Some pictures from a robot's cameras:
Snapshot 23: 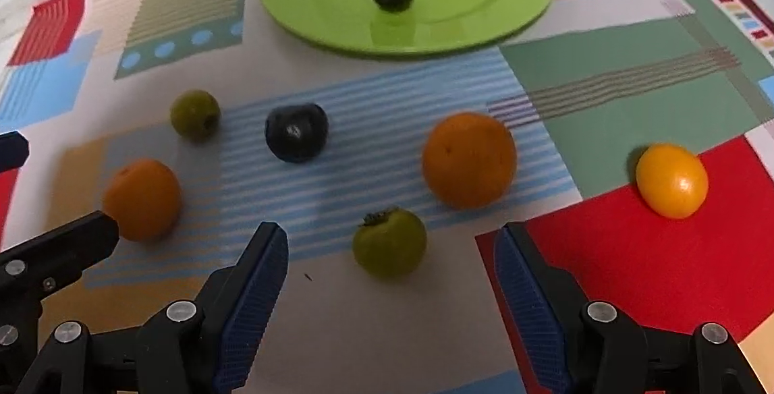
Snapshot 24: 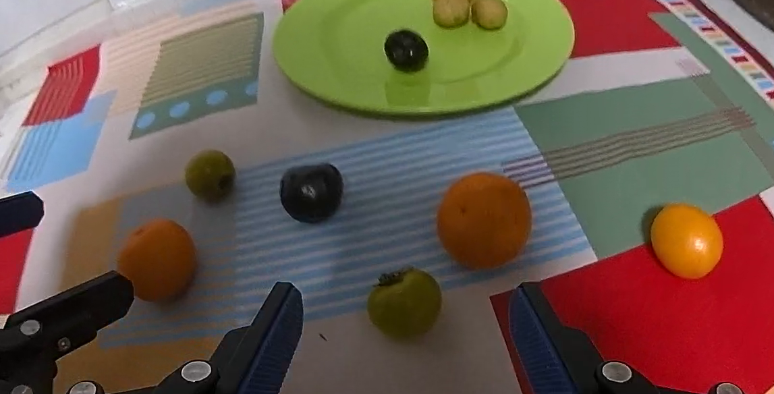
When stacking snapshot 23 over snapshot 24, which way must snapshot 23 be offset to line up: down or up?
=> down
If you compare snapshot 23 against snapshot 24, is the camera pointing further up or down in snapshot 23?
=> down
